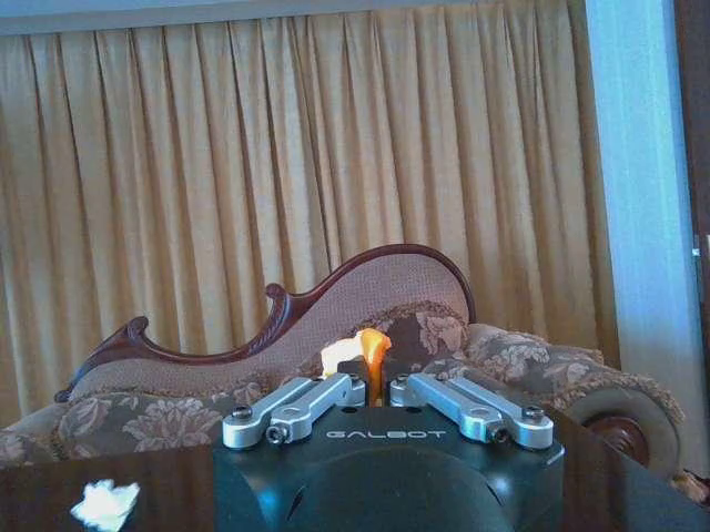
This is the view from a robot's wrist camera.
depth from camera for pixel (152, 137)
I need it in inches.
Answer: 87.9
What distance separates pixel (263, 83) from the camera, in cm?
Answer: 224.5
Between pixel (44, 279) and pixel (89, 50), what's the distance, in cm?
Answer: 120.5
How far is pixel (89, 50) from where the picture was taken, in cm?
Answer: 220.5
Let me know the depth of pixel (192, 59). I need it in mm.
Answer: 2238
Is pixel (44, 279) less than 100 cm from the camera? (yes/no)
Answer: No
